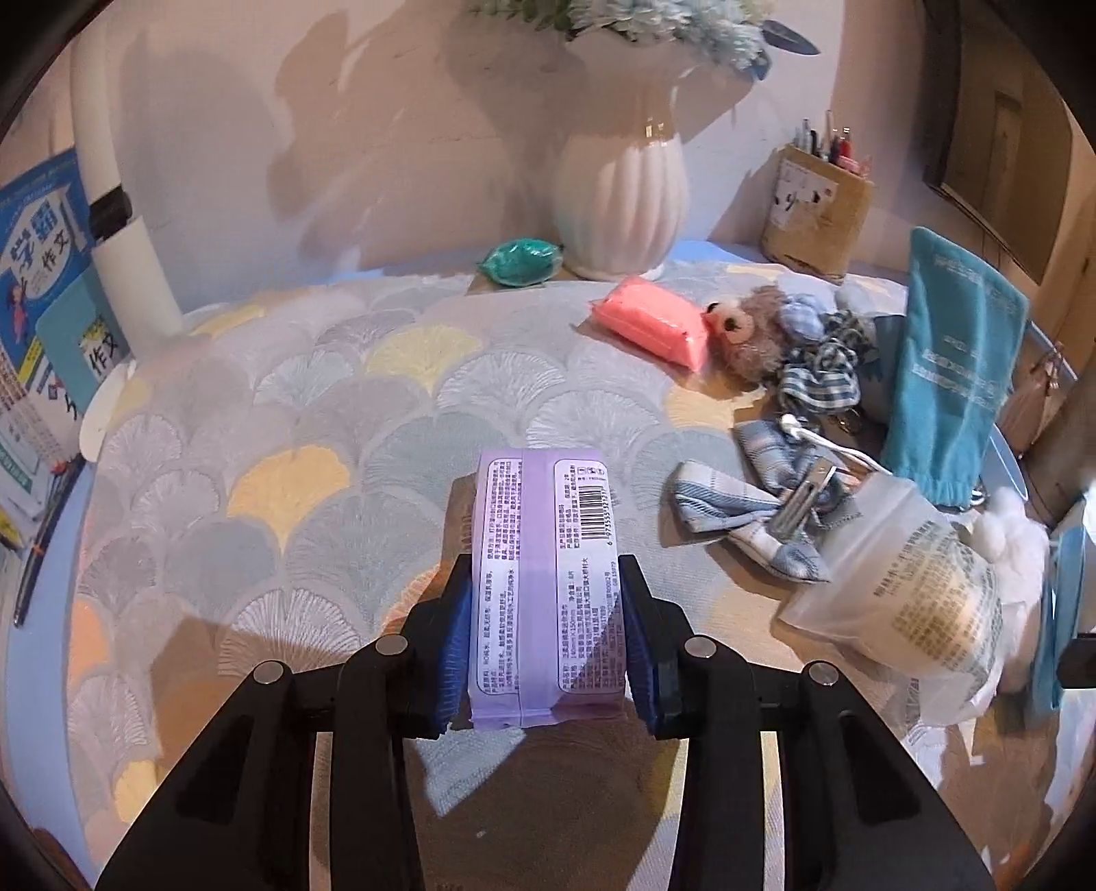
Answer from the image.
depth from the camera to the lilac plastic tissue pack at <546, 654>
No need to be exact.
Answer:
The depth is 9 centimetres.
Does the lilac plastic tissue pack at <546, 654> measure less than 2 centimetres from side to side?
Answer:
no
